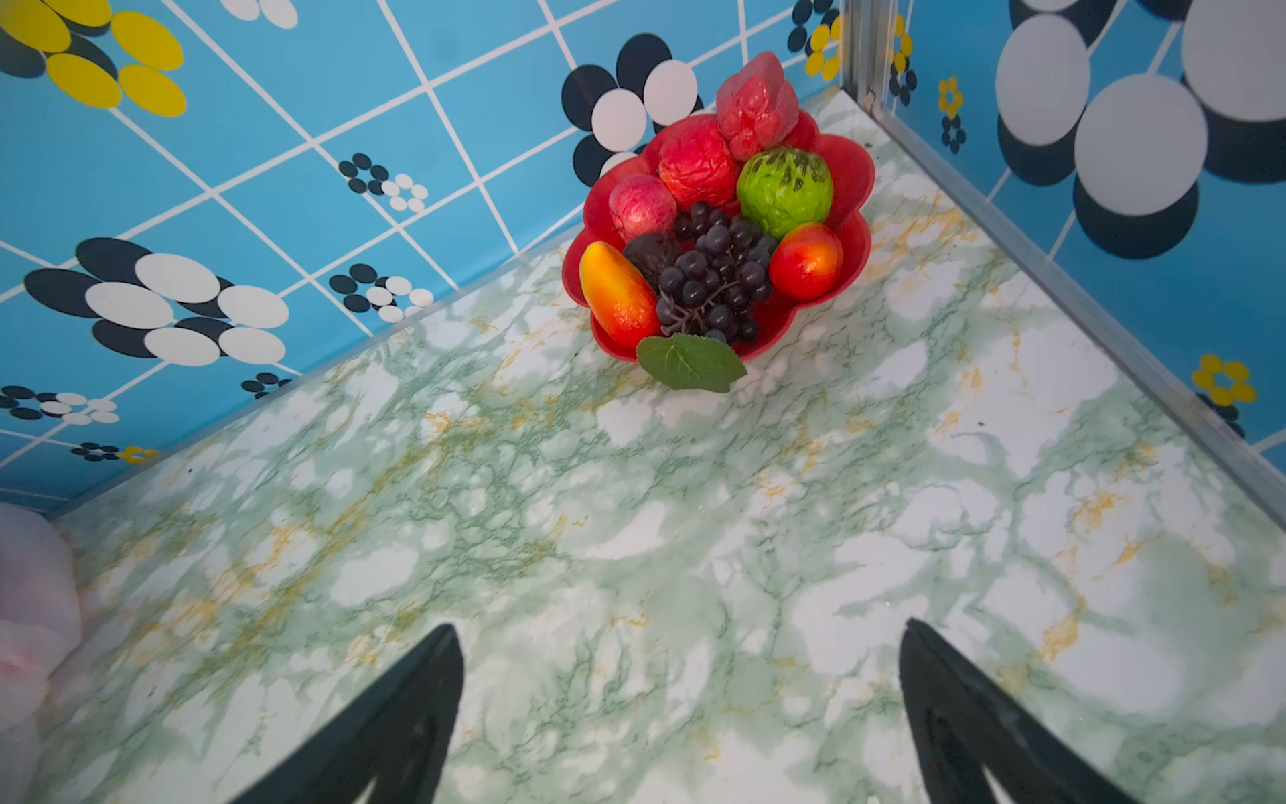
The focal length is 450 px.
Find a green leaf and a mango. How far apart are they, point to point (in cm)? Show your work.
Green leaf: at (688, 363), depth ≈ 30.6 cm
Mango: at (617, 293), depth ≈ 31.6 cm
Difference across the image ≈ 6.8 cm
Depth difference = 31.6 - 30.6 = 1.0 cm
Distance = sqrt(difference across the image^2 + depth difference^2) = sqrt(6.8^2 + 1.0^2) = 6.9 cm
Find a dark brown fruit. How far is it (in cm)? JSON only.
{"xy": [651, 252], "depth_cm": 35.1}
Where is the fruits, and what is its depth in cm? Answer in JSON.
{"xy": [718, 229], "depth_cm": 32.4}
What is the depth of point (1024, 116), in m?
0.334
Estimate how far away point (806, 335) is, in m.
0.347
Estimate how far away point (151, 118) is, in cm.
34.1
